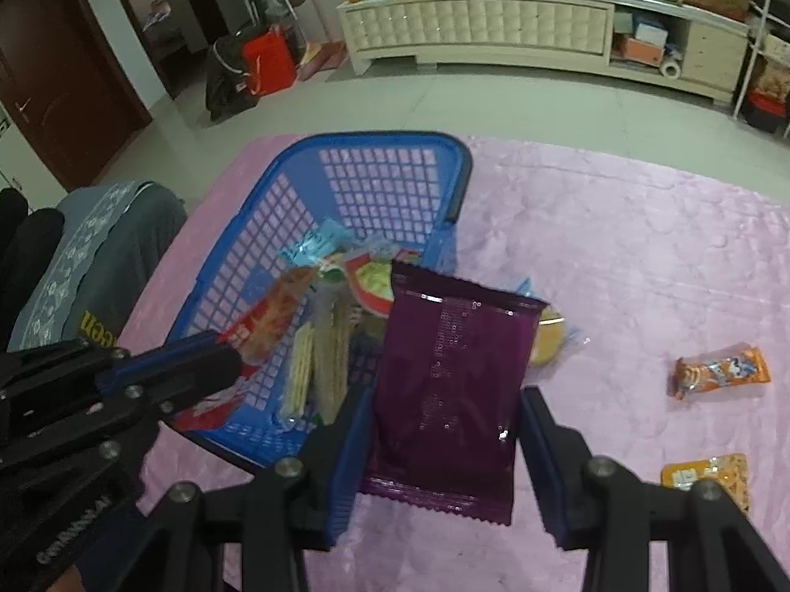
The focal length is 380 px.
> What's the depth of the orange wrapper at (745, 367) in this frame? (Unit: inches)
9.5 in
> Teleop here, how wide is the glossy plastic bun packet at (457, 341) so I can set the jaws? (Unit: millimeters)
42 mm
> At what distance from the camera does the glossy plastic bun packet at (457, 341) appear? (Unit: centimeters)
11.0 cm
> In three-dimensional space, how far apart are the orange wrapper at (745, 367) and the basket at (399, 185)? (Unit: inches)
13.4 in
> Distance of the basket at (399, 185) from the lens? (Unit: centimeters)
31.6 cm
